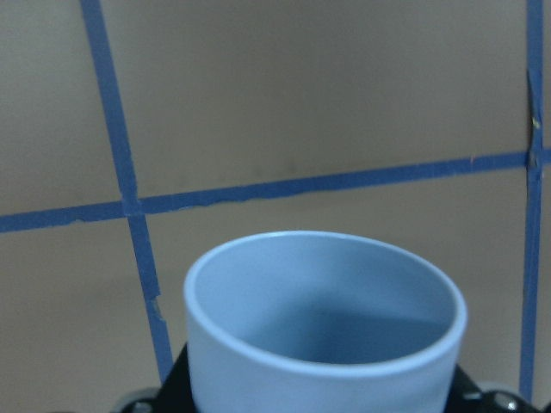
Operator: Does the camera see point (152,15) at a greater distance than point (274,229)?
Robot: nope
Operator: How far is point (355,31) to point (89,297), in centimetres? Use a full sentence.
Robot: The 3D distance between point (355,31) and point (89,297) comes to 21.3 cm.
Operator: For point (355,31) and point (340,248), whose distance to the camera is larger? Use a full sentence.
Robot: For point (355,31) versus point (340,248), the deeper object is point (355,31).
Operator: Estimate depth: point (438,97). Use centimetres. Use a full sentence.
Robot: Point (438,97) lies at roughly 23.2 cm from the camera.
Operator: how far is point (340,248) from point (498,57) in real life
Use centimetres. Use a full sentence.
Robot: A straight line from point (498,57) to point (340,248) would be 17.4 cm long.
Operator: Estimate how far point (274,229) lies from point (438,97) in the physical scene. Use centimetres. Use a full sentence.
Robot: The vector from point (438,97) to point (274,229) has a length of 12.3 cm.
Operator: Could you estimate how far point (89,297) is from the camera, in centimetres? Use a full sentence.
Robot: Relative to the camera, point (89,297) sits at a depth of 23.2 cm.
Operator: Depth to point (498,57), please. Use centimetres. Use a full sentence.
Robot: Relative to the camera, point (498,57) sits at a depth of 23.1 cm.
